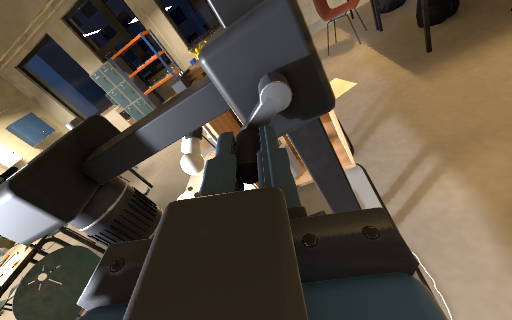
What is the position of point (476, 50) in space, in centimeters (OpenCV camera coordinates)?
(183.8, -91.3, 185.1)

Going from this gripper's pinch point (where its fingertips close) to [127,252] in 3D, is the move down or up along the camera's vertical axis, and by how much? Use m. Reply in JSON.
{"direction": "down", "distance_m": 0.041}

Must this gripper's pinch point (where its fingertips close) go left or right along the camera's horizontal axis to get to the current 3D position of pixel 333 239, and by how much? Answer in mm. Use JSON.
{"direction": "right", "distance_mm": 27}

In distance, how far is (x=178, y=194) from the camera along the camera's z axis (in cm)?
284.0

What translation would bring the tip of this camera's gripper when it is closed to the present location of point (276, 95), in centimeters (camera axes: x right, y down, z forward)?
(1.8, -3.1, -1.8)

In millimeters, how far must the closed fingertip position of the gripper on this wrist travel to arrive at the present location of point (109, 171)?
175

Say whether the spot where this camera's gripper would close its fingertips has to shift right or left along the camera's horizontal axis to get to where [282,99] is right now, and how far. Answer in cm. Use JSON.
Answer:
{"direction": "right", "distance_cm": 2.2}

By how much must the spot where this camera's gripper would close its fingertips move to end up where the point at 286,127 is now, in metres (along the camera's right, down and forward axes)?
(0.029, -0.016, 0.023)

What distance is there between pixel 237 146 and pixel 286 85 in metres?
0.05

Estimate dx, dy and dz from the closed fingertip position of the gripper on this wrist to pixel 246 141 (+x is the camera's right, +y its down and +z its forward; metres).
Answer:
(-0.001, -0.001, -0.018)

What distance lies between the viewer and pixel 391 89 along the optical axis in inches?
81.74

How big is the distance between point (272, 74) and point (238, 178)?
0.07m

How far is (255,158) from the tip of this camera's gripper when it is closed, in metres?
0.03

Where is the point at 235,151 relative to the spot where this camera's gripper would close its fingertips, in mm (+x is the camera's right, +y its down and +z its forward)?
(-9, 5, -15)

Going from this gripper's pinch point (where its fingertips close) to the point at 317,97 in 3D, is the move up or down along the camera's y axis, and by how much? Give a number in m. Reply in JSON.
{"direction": "up", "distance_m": 0.037}

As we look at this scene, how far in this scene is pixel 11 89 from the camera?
17.730ft

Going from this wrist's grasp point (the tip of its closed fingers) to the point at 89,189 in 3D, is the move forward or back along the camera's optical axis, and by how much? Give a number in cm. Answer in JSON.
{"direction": "forward", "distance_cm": 8.3}

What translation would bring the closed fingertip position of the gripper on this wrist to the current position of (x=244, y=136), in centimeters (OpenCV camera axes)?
(-0.3, -0.5, -1.2)

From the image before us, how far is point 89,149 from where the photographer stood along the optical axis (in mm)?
260
